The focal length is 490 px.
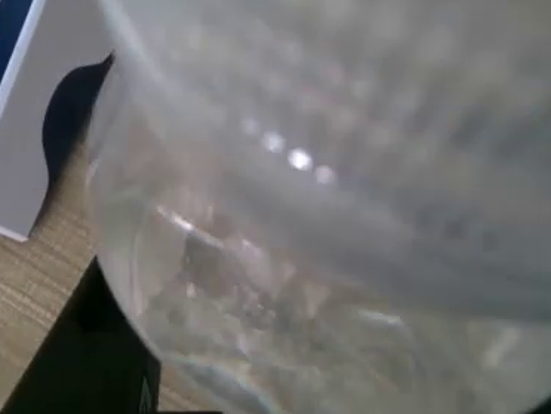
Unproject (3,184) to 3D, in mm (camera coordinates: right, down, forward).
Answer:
(-100, -8, 172)

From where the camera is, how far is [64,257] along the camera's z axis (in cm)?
20.5

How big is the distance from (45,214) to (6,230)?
0.022 m

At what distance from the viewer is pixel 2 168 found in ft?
0.550

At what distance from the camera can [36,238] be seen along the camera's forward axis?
0.206 meters

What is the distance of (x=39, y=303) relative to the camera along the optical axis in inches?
7.90

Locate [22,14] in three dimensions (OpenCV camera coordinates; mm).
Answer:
(-85, -65, 158)

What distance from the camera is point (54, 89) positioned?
0.184 meters

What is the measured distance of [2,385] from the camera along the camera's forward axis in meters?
0.194

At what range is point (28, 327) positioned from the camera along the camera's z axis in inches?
7.82

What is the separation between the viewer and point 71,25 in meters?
0.177

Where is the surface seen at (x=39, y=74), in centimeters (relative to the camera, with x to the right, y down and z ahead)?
(-8.6, -4.8, 17.1)

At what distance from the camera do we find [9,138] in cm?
16.6
